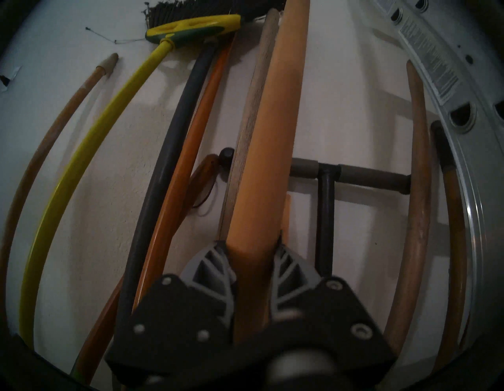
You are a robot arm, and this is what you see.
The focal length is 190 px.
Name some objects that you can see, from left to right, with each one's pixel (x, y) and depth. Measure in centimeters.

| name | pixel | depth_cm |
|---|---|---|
| brown wooden handle | [95, 345] | 19.8 |
| brown wooden handle | [166, 227] | 21.3 |
| black pole | [171, 148] | 28.1 |
| brown wooden handle | [270, 27] | 37.2 |
| black pole | [327, 175] | 32.6 |
| brown wooden handle | [399, 319] | 19.6 |

